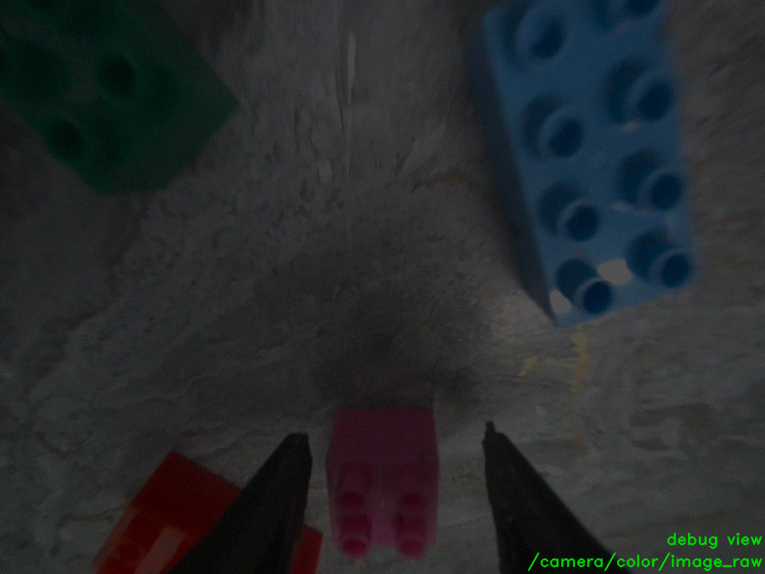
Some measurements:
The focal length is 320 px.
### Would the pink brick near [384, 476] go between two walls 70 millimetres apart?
yes

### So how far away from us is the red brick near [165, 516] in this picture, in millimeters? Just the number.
97

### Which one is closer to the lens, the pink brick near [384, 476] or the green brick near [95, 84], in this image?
green brick

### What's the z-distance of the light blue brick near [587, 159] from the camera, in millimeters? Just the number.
64

